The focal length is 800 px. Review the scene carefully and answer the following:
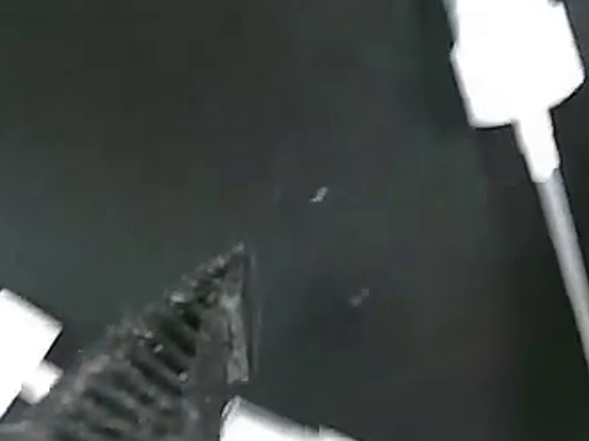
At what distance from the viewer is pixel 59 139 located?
18.2 cm

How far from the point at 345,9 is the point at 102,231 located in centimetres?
7.6

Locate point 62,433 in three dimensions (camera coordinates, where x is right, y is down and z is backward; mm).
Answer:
(-27, 25, -96)

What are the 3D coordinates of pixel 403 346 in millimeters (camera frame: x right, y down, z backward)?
(28, 32, -205)

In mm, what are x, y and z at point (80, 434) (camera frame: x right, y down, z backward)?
(-25, 25, -96)

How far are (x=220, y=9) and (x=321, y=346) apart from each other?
0.284 ft

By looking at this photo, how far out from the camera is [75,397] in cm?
10.1

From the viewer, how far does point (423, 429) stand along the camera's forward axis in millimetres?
214

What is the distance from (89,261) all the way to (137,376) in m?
0.092

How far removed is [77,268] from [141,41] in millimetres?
56

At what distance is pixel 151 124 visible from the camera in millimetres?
182

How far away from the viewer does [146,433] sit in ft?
0.320

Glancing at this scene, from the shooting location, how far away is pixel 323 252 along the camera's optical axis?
0.639 feet

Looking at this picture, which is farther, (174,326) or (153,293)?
(153,293)

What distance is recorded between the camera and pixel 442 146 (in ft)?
0.612

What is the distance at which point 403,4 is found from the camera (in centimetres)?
17.4

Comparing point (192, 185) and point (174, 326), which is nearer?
point (174, 326)

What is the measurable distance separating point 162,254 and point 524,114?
0.293ft

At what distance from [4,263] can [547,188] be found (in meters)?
0.128

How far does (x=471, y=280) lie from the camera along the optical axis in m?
0.199

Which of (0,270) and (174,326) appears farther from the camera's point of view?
(0,270)
